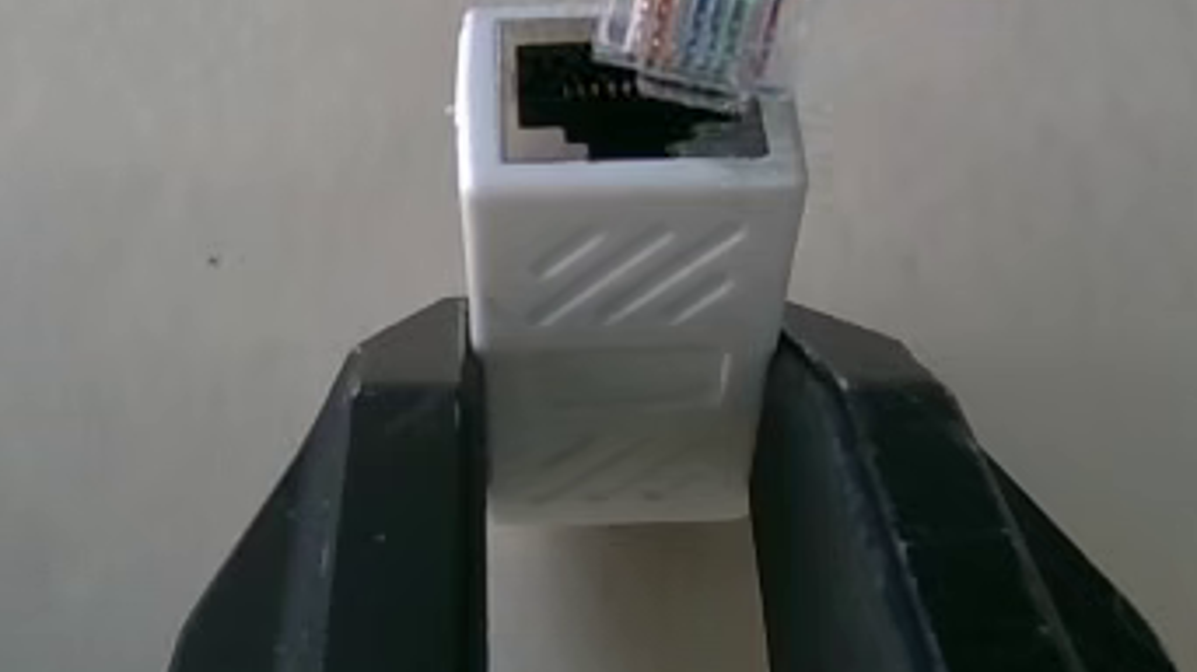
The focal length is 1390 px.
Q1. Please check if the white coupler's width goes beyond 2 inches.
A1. No.

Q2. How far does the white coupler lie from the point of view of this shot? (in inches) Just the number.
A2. 3.4

